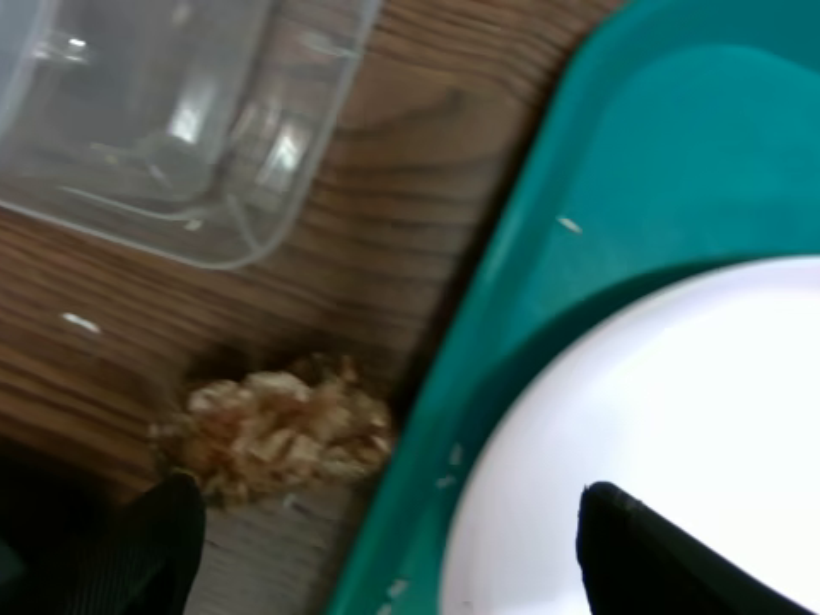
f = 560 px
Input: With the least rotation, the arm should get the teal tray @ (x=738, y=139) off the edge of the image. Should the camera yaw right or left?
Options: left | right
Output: left
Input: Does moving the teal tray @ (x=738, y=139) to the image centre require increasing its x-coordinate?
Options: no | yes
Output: no
